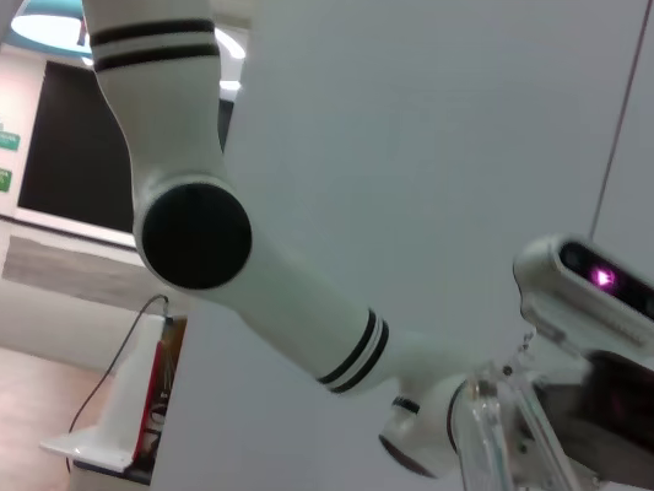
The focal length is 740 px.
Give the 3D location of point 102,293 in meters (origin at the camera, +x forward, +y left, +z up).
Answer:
(4.560, 1.355, -0.294)

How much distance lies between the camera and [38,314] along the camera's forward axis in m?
4.123

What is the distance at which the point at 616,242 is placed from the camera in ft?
2.329

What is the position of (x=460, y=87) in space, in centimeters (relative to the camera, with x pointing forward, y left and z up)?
(73.3, -13.2, 15.6)

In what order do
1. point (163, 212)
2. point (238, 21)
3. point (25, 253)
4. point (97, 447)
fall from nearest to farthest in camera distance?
1. point (163, 212)
2. point (97, 447)
3. point (238, 21)
4. point (25, 253)

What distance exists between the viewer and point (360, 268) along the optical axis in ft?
2.489

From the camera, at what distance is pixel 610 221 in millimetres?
711

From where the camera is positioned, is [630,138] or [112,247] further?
[112,247]

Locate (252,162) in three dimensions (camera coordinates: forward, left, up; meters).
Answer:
(0.774, 0.077, 0.086)

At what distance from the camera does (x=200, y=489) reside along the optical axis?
0.790m

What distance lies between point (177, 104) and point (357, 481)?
18.54 inches

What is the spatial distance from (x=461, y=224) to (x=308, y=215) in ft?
0.514

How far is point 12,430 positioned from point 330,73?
8.367 ft

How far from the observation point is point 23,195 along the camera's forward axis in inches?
198.93

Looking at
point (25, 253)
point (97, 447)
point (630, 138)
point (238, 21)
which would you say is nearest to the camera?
point (630, 138)

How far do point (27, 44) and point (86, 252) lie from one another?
136.3 centimetres

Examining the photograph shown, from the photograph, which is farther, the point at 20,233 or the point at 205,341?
the point at 20,233

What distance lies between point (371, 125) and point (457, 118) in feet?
0.282

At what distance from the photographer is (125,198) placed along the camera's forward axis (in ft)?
16.144

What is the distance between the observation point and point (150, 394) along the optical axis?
2138 mm

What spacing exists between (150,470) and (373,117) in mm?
1669

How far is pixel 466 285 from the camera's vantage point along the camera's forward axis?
29.08 inches

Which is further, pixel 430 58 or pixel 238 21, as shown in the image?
pixel 238 21
